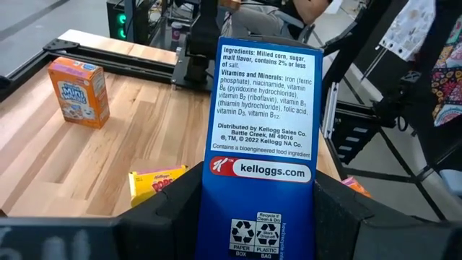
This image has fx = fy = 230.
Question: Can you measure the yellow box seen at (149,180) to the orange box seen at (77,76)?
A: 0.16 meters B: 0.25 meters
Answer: B: 0.25 meters

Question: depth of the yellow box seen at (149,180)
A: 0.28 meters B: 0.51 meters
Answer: A: 0.28 meters

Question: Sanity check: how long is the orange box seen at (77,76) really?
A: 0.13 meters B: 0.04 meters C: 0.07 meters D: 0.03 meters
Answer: A: 0.13 meters

